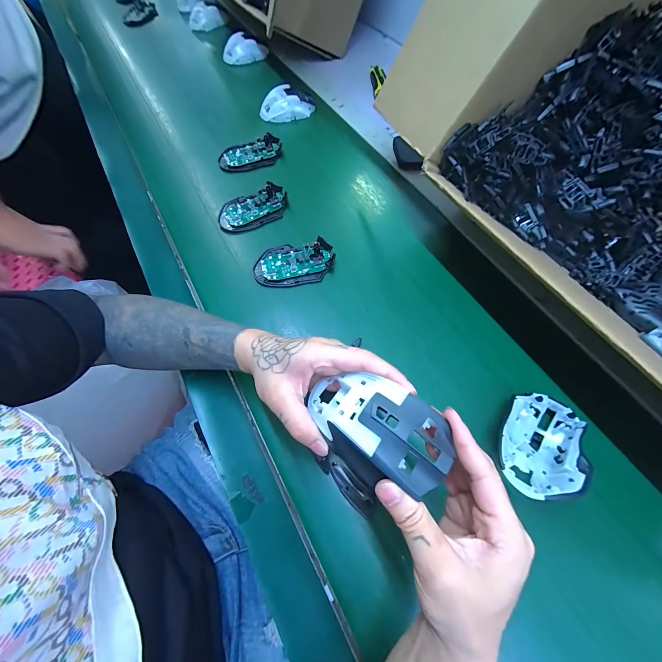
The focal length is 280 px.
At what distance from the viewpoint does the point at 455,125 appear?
1.040ft

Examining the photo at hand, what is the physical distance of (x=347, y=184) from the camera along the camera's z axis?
490mm

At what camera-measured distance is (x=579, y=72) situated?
0.997 feet

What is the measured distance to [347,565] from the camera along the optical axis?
0.270m

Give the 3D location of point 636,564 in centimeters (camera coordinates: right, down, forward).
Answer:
(30.1, 23.0, 27.9)

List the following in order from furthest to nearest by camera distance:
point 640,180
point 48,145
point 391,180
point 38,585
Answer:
point 48,145
point 391,180
point 640,180
point 38,585

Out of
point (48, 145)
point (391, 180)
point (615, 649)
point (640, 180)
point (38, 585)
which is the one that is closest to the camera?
point (38, 585)

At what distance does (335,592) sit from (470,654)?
138mm

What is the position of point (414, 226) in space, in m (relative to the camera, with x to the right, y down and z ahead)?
(0.134, -0.170, 0.458)

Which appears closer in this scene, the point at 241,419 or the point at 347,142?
the point at 241,419

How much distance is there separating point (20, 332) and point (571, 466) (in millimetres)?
506

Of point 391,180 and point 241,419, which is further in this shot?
point 391,180

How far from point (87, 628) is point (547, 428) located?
0.445 meters

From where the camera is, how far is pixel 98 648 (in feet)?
0.670

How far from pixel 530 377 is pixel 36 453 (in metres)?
0.474

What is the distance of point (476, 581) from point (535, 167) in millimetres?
398

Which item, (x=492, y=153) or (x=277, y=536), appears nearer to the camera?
(x=277, y=536)

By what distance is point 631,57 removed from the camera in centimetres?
29.5

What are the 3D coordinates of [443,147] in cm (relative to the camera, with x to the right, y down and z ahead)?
(13.3, -21.6, 33.3)

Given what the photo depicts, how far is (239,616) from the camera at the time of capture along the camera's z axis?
1.142 feet

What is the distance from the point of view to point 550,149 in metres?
0.322

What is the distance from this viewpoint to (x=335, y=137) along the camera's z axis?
20.57 inches

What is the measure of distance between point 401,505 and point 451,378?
0.679 ft
